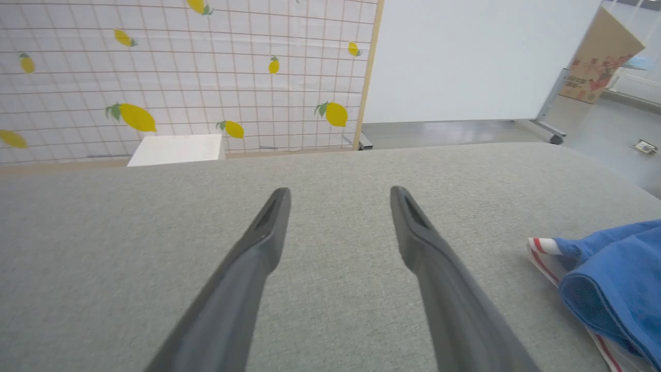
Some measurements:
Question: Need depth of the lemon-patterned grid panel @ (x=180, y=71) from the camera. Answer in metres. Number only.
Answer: 0.664

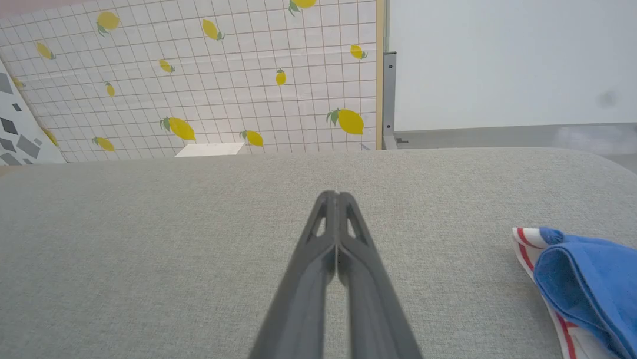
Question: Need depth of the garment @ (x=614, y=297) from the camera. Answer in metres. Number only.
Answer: 0.175

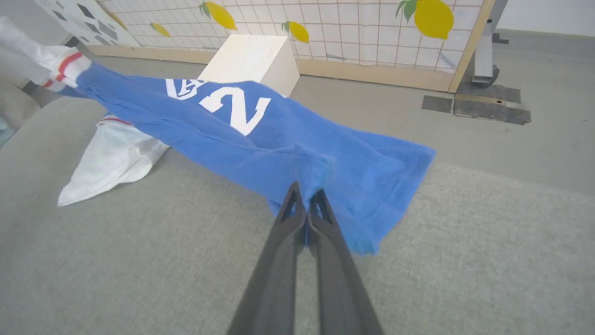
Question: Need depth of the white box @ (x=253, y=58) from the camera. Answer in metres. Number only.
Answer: 0.670

